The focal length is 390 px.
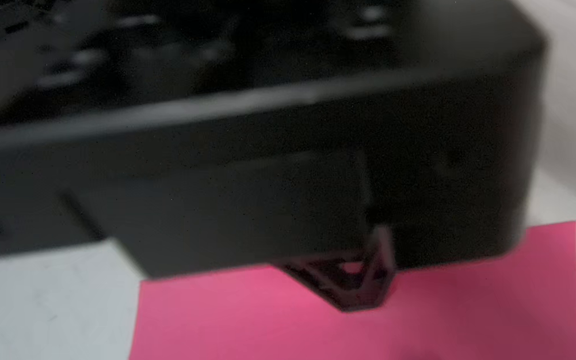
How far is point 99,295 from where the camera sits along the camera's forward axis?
152 millimetres

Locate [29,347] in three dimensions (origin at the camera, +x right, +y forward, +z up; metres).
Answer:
(-0.076, 0.145, -0.048)

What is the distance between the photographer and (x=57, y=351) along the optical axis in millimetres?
142

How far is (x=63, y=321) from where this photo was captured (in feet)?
0.49

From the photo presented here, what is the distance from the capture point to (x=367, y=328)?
129mm

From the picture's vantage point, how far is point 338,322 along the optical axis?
131 millimetres

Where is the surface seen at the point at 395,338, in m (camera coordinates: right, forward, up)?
(0.036, 0.125, -0.049)

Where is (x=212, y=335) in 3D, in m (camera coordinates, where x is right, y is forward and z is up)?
(-0.022, 0.137, -0.047)

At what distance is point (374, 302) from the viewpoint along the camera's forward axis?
127 mm

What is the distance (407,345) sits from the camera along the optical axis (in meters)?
0.12

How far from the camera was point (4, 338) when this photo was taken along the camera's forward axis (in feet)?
0.48

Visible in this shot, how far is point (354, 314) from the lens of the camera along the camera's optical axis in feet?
0.43
